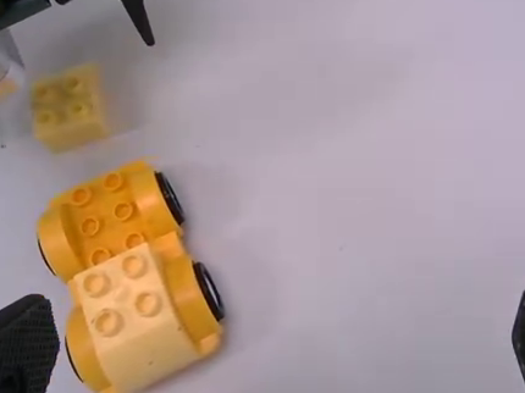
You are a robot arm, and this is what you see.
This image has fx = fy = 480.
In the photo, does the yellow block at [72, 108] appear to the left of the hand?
Yes
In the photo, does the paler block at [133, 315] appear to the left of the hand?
Yes
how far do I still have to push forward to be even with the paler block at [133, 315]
Around 6.2cm to go.
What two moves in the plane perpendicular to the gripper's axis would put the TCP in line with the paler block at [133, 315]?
It's 5.6cm left and 6.2cm down.
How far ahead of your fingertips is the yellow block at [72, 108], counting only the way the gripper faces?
The yellow block at [72, 108]: 15.8cm.
